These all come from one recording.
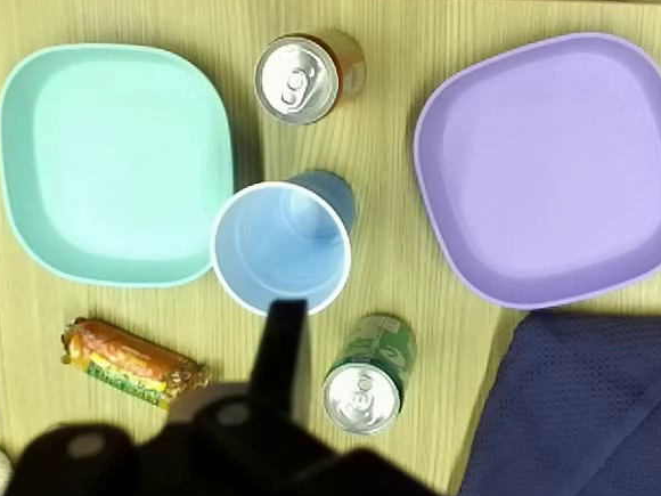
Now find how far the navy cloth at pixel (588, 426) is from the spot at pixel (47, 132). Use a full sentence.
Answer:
The spot at pixel (47, 132) and the navy cloth at pixel (588, 426) are 47.5 centimeters apart.
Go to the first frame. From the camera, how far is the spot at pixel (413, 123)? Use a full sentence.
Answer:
The spot at pixel (413, 123) lies at roughly 61.4 centimeters from the camera.
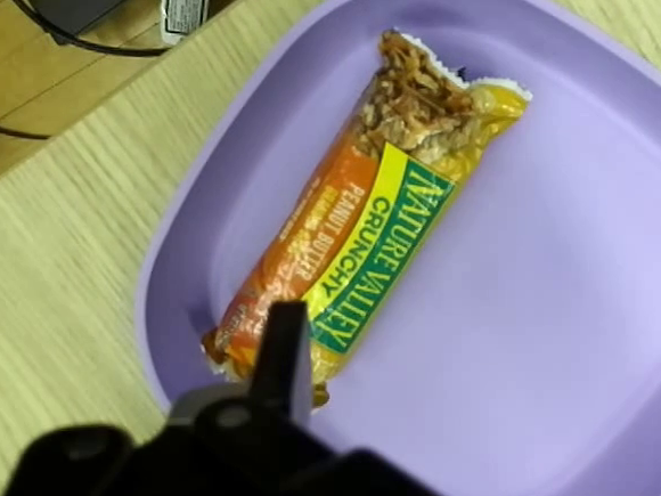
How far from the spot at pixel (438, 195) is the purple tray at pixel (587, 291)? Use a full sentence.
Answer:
The distance from the purple tray at pixel (587, 291) to the spot at pixel (438, 195) is 6.7 centimeters.
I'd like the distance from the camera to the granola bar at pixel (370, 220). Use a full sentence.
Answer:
The granola bar at pixel (370, 220) has a depth from the camera of 25.8 centimeters.
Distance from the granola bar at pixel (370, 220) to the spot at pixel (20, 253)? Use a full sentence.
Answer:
Taking depth into account, the spot at pixel (20, 253) and the granola bar at pixel (370, 220) are 13.1 centimeters apart.
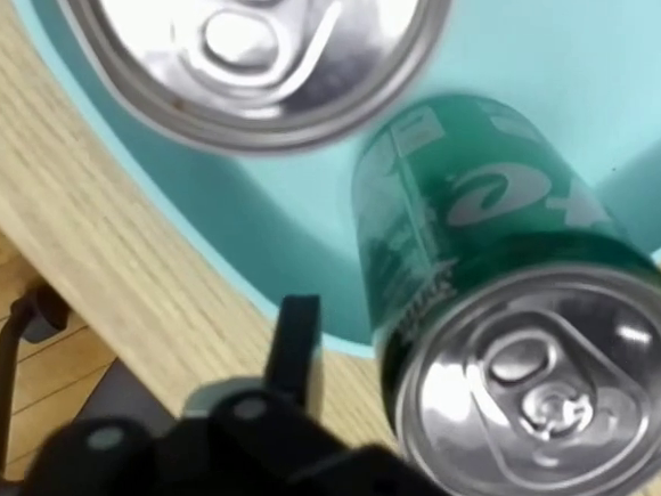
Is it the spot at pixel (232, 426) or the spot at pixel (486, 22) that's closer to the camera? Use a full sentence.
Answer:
Comparing the spot at pixel (232, 426) and the spot at pixel (486, 22), the smaller distance from the camera belongs to the spot at pixel (232, 426).
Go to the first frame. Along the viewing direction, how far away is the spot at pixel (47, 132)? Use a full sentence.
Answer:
The z-distance from the camera to the spot at pixel (47, 132) is 67.6 centimeters.
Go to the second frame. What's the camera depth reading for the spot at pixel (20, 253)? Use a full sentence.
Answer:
The camera is separated from the spot at pixel (20, 253) by 30.4 centimeters.
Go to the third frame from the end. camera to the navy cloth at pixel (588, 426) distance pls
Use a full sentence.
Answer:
The camera is separated from the navy cloth at pixel (588, 426) by 60.5 centimeters.
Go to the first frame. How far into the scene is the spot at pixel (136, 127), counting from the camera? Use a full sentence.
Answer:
Looking through the camera, the spot at pixel (136, 127) is about 65.9 centimeters away.
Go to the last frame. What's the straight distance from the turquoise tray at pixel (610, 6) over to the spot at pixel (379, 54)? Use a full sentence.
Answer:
A string stretched from the turquoise tray at pixel (610, 6) to the spot at pixel (379, 54) would measure 13.2 centimeters.
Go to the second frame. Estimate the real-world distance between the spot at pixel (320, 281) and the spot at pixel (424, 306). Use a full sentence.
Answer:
The estimated distance from the spot at pixel (424, 306) to the spot at pixel (320, 281) is 4.2 centimeters.
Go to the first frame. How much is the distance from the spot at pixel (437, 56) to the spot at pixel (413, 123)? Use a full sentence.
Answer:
A string stretched from the spot at pixel (437, 56) to the spot at pixel (413, 123) would measure 5.1 centimeters.
